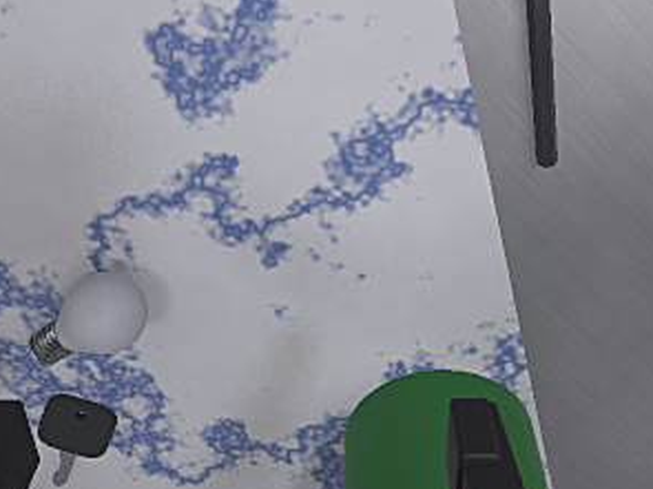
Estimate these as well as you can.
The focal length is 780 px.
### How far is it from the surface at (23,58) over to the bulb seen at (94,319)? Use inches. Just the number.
2.9

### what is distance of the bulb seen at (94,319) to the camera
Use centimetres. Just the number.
22.6

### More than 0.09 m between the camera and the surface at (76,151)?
Yes

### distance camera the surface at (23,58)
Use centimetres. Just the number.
20.9

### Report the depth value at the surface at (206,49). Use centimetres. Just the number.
20.5

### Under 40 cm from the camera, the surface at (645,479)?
Yes

